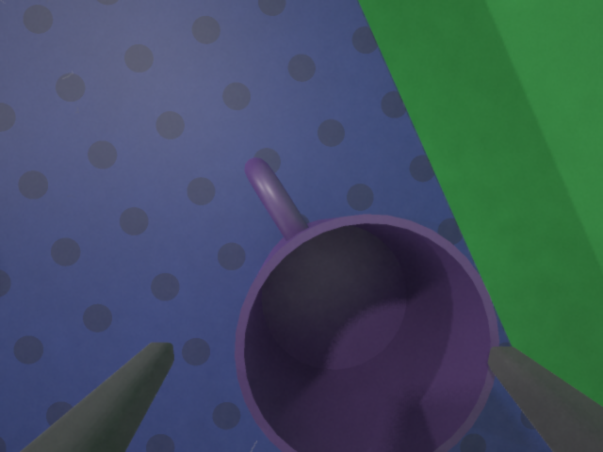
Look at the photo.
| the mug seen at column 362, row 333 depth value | 17.7 cm |
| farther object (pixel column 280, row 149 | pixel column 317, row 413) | Pixel column 280, row 149 |
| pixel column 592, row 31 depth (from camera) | 18.5 cm |
